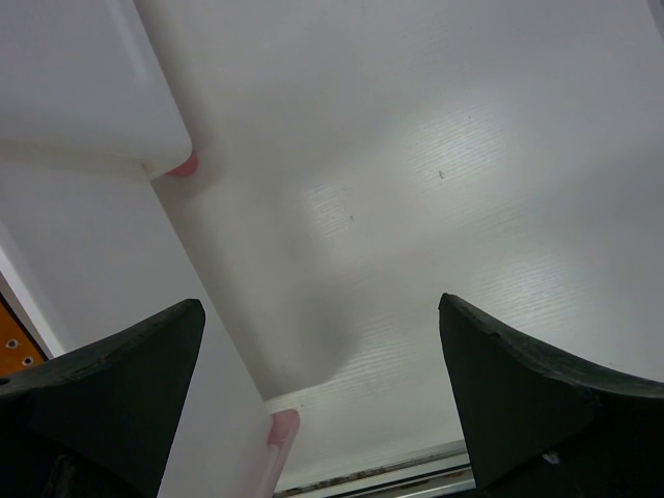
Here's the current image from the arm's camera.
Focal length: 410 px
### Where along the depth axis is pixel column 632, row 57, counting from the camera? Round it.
32 cm

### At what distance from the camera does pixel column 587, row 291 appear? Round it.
35 cm

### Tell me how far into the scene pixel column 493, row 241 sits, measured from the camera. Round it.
36 cm

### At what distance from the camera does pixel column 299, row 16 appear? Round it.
37 cm

